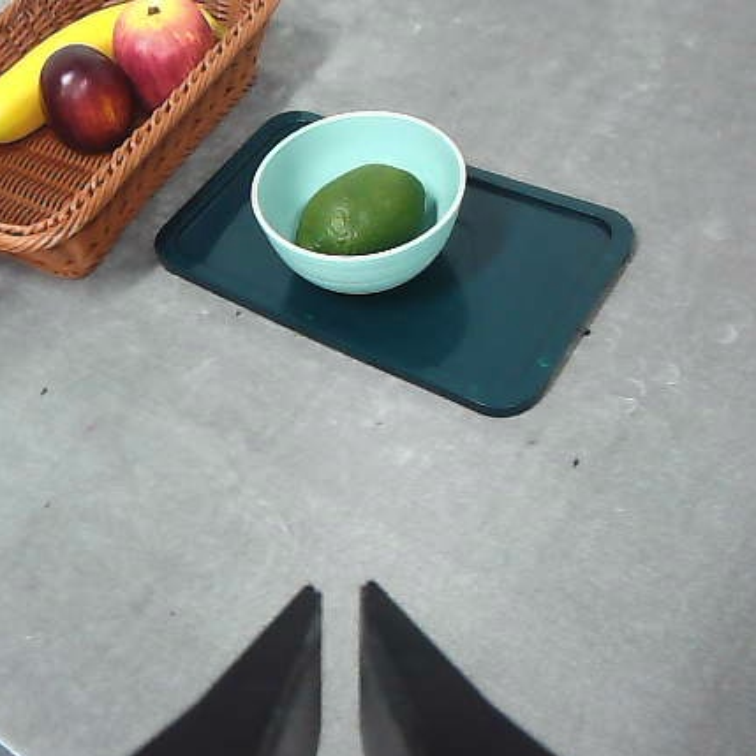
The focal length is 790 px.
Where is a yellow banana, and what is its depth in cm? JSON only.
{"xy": [13, 108], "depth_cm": 54.4}
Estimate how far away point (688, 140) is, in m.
0.520
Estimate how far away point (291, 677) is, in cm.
9.1
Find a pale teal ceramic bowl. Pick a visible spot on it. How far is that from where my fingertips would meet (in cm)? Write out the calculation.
Where the fingertips would meet: at (343, 611), depth ~ 12.3 cm
Pale teal ceramic bowl: at (358, 272), depth ~ 42.5 cm
Ahead = object depth - fingertip depth = 42.5 - 12.3 = 30.2 cm
Right of the fingertips ~ 1.1 cm
Down from the fingertips ~ -10.9 cm
Total distance = sqrt(ahead**2 + right**2 + down**2) = sqrt(30.2**2 + 1.1**2 + (-10.9)**2) = 32.1 cm
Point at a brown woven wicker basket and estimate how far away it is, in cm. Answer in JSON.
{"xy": [25, 177], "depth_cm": 55.4}
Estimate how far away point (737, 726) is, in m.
0.328
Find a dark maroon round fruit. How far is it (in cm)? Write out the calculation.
Position in the image: (85, 97)
Opposite edges: (53, 131), (117, 67)
Size in the image = sqrt((117 - 53)**2 + (131 - 67)**2) = 91 px
Physical size ~ 6.0 cm
Depth = focal length * physical size / size in the image = 790 * 6.0 / 91 = 52.1 cm
